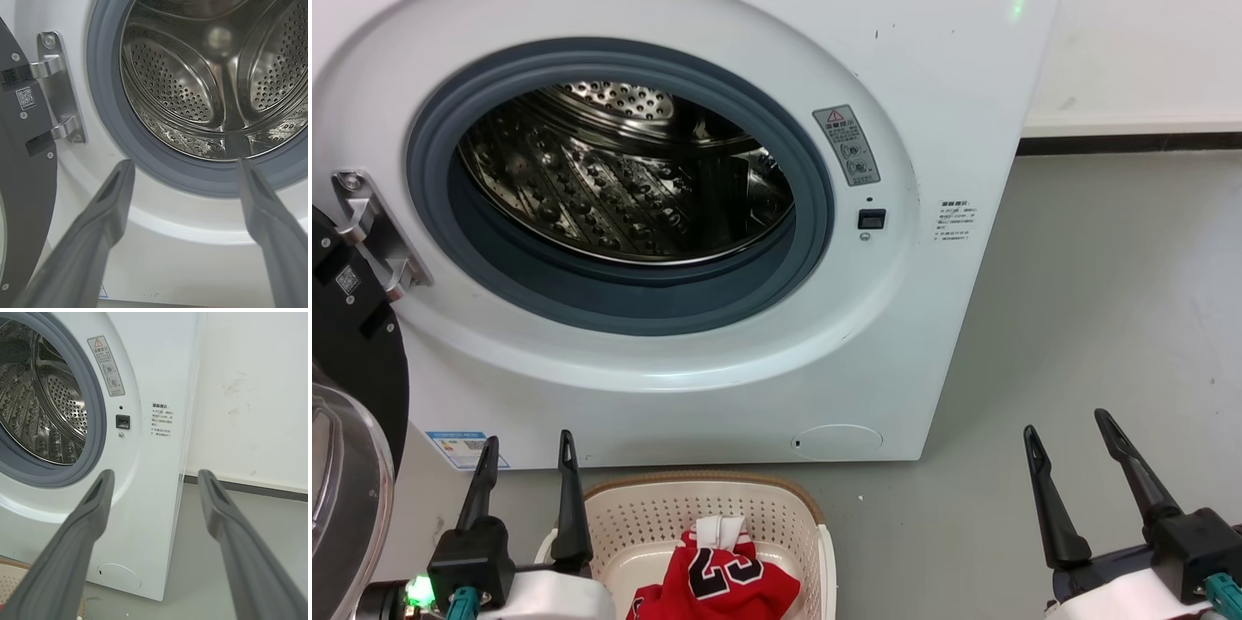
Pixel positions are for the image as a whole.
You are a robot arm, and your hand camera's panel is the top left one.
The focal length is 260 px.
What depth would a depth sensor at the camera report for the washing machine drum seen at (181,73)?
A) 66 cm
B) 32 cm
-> A
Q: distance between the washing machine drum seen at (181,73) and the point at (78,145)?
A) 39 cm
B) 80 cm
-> A
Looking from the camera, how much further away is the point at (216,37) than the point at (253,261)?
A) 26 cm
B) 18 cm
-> B
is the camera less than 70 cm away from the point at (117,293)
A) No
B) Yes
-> B
